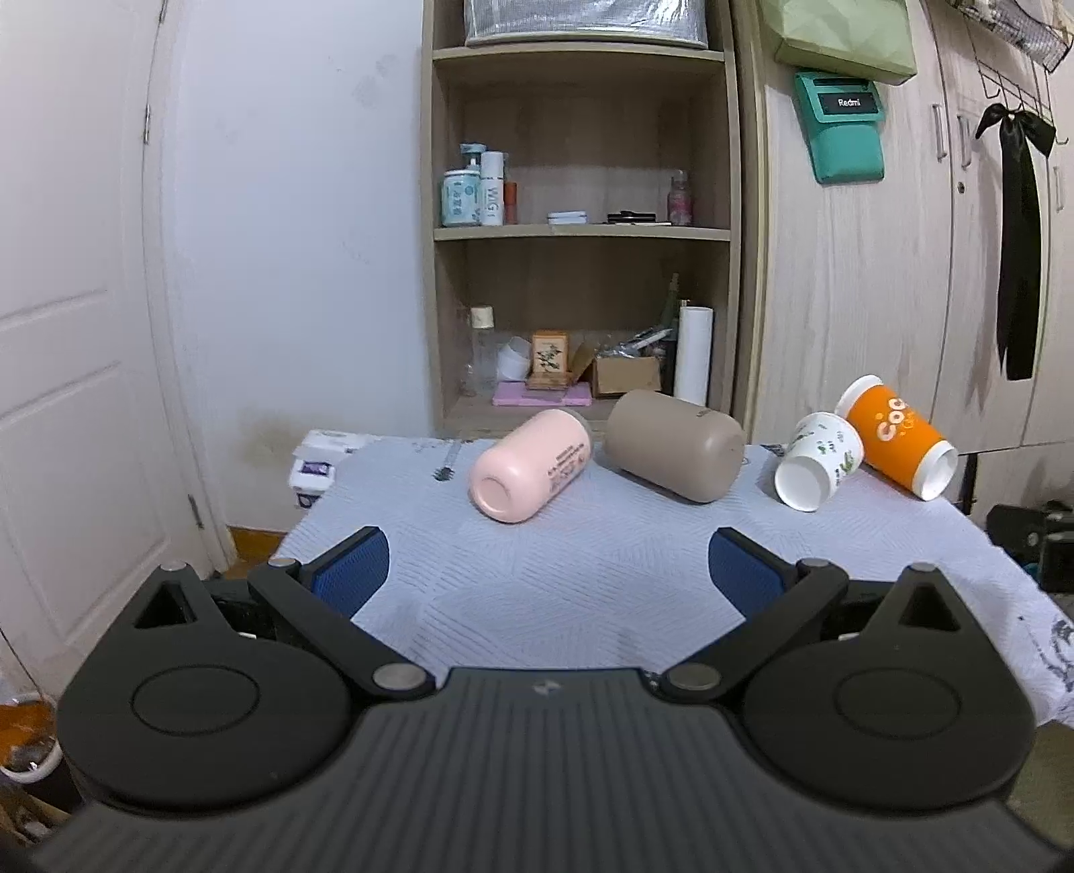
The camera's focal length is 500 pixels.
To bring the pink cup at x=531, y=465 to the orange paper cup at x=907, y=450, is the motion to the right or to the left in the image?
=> right
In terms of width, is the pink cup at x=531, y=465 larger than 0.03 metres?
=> yes
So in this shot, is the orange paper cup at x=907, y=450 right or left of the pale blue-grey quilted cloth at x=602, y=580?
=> right
